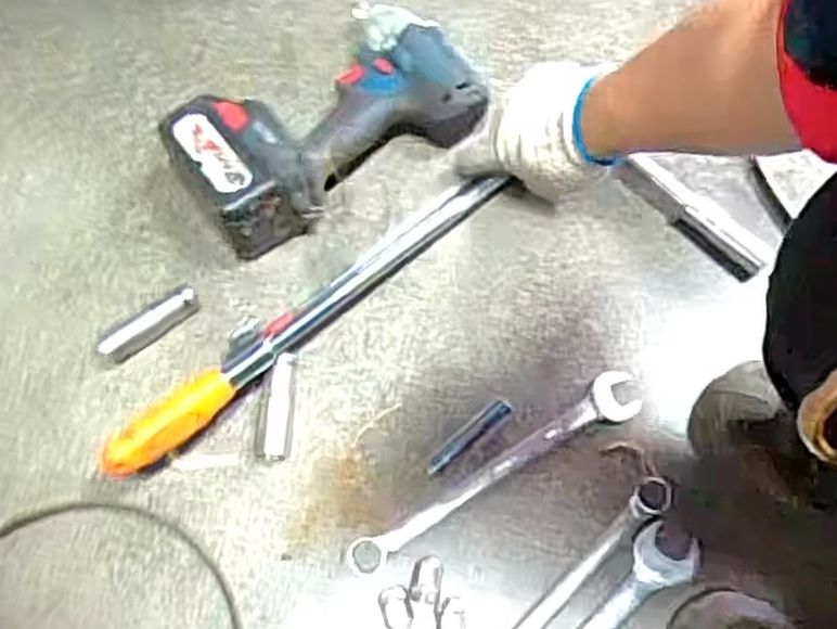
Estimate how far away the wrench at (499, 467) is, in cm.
61.8
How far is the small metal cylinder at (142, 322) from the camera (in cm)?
65.6
